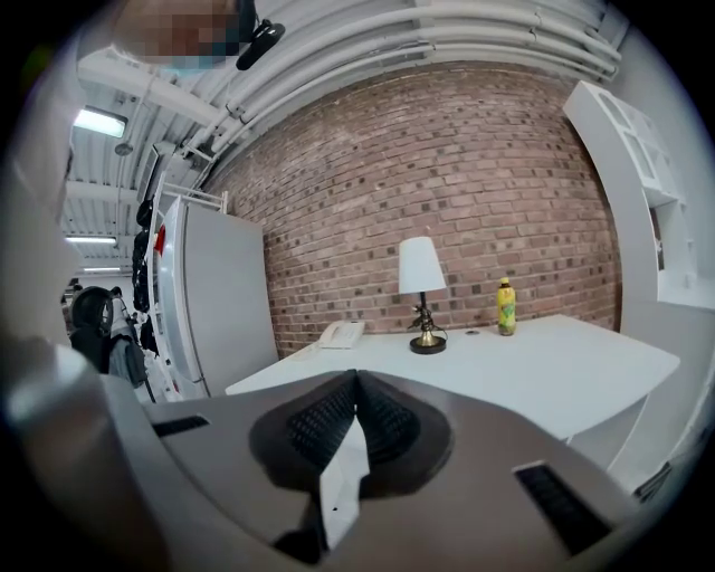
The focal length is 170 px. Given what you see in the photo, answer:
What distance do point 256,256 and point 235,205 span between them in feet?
2.56

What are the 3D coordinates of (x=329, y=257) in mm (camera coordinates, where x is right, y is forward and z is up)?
(-173, 907, 156)

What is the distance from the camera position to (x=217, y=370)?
23.92 inches

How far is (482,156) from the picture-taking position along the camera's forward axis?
0.61 m

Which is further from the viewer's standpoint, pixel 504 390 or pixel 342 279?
pixel 342 279

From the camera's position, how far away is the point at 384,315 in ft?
2.69

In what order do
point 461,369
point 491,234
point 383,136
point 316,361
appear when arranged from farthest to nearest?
point 383,136
point 491,234
point 316,361
point 461,369

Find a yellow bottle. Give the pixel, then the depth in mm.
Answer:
(507, 306), 480 mm

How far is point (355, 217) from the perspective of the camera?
2.767ft

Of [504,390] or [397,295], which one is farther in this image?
[397,295]

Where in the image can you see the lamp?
(421, 280)

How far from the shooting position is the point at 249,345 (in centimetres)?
81.4

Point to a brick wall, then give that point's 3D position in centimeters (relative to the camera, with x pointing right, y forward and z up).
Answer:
(469, 169), at (53.4, 64.1, 57.2)

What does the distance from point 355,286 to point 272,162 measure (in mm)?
1196

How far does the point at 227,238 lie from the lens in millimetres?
750

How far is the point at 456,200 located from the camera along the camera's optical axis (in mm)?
678

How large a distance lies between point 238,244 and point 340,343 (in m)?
0.78

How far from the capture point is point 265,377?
479mm

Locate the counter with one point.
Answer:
[537,356]

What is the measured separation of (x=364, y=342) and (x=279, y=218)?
0.95m

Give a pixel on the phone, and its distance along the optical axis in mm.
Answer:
(342, 334), 755 mm

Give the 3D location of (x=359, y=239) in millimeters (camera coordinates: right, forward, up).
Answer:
(-7, 843, 237)
